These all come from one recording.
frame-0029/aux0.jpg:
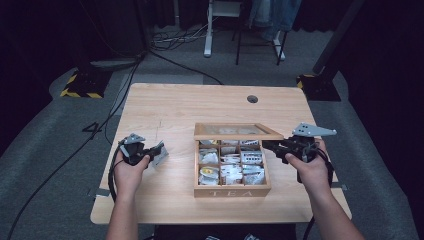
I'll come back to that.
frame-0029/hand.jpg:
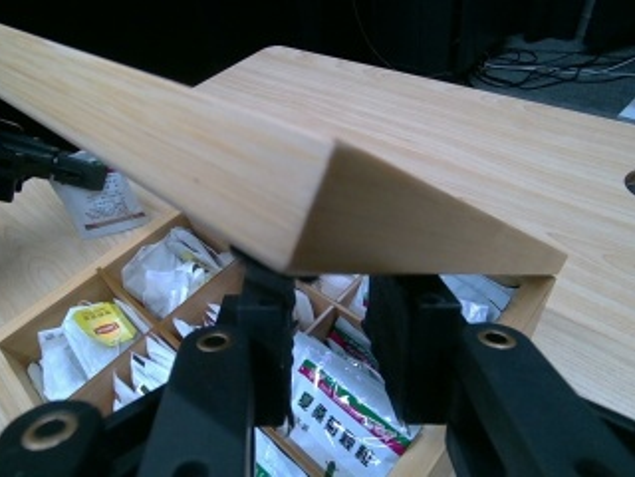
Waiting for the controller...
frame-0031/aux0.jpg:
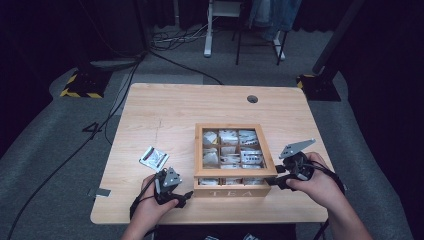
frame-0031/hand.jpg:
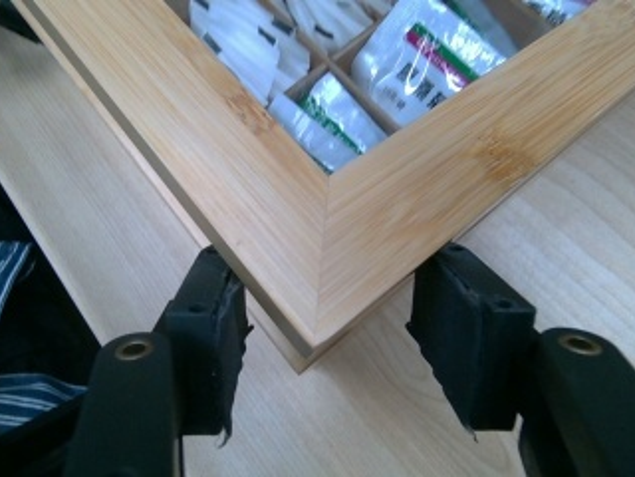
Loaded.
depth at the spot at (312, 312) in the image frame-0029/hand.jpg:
23.4 centimetres.
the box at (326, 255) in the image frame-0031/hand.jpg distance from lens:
8.2 centimetres.
